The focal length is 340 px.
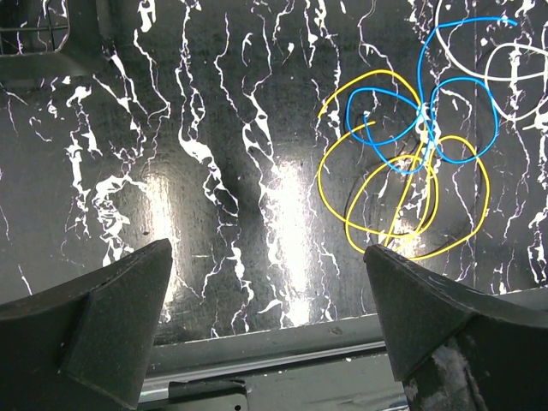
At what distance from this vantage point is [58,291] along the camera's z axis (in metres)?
0.085

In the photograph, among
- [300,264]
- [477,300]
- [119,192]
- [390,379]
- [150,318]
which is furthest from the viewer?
[390,379]

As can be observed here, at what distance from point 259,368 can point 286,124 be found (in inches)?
9.26

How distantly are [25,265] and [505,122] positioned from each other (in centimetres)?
46.4

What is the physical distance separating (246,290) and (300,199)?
0.323 ft

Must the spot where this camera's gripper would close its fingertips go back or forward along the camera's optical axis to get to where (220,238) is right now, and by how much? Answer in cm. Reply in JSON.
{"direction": "forward", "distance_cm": 15.2}

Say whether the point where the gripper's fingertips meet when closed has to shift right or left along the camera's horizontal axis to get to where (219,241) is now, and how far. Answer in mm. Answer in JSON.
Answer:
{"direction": "left", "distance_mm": 48}

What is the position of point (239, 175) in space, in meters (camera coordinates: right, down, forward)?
(-0.032, -0.030, 0.298)

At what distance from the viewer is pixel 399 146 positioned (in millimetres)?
316

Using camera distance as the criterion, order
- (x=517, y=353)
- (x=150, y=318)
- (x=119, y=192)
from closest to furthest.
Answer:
(x=517, y=353)
(x=150, y=318)
(x=119, y=192)

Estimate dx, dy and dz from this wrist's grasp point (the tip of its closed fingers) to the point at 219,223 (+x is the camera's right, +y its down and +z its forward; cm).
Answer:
(-4.8, -0.6, 15.1)

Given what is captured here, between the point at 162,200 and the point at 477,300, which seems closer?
the point at 477,300

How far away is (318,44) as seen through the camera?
295 mm

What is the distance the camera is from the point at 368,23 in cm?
29.9

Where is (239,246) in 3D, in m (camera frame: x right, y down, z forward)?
(-0.033, 0.034, 0.305)

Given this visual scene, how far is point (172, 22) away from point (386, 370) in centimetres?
38.4

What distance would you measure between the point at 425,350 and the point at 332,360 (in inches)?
10.37

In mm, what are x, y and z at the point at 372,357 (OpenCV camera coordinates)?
(99, 151, 337)

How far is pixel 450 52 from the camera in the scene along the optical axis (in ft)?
1.027

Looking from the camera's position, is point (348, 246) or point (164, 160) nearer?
point (164, 160)

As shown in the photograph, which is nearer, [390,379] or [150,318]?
[150,318]

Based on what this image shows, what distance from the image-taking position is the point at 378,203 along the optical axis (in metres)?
0.320

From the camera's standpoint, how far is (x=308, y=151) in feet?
0.998

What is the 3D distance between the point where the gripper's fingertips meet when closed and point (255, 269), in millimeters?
166

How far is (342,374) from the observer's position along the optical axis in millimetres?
333

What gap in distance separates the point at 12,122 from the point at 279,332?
11.56 inches

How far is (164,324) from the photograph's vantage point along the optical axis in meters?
0.303
